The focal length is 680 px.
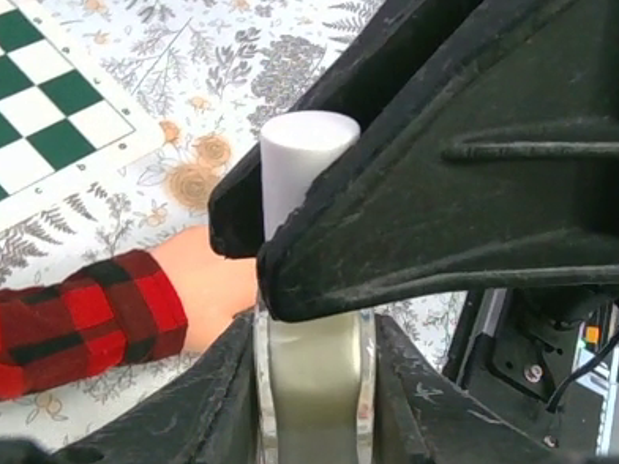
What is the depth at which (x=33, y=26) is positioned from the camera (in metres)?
0.56

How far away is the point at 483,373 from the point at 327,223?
45.7 cm

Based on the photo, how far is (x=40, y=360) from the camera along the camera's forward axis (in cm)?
37.4

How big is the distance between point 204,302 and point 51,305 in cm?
9.3

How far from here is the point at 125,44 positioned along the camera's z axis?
58.7 cm

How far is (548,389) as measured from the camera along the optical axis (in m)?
0.53

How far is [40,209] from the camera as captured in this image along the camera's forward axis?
18.76 inches

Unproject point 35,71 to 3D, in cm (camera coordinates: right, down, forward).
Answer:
(-21.4, -12.5, 53.8)

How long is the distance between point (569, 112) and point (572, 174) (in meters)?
0.01

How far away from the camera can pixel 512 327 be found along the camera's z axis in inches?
21.71

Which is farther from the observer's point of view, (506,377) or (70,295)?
(506,377)

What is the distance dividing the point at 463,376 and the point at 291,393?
1.400ft

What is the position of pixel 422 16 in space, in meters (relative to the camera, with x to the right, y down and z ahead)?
(0.020, -0.037, 0.118)

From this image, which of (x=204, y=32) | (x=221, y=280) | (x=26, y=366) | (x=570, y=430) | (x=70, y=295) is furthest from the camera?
(x=204, y=32)

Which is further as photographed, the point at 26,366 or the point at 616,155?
the point at 26,366

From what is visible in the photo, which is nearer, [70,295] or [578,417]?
[70,295]

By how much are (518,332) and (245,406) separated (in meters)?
0.49

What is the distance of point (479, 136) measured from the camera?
103 mm

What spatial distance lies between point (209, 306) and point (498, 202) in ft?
1.14

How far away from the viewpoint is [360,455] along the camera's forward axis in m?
0.12

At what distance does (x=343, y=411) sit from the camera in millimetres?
119

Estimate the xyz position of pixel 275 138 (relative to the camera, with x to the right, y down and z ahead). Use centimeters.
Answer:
(-0.5, -1.4, 10.3)

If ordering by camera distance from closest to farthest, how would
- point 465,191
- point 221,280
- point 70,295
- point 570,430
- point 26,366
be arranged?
point 465,191
point 26,366
point 70,295
point 221,280
point 570,430
